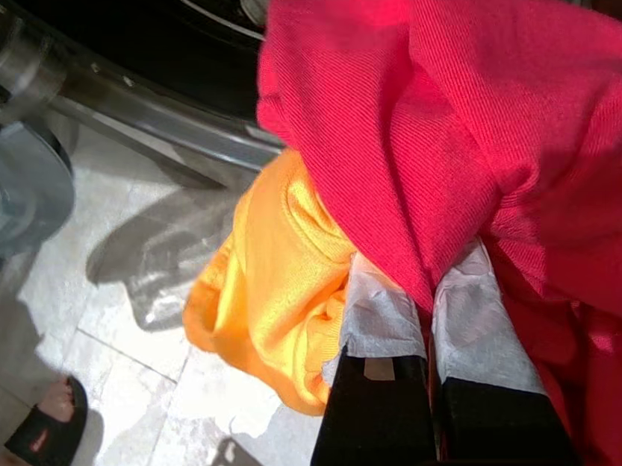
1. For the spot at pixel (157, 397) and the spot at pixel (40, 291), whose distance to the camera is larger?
the spot at pixel (40, 291)
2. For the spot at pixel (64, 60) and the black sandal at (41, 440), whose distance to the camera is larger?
the black sandal at (41, 440)
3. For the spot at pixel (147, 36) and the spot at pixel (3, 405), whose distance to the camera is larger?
the spot at pixel (3, 405)
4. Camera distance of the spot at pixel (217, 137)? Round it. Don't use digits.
sixty-one centimetres
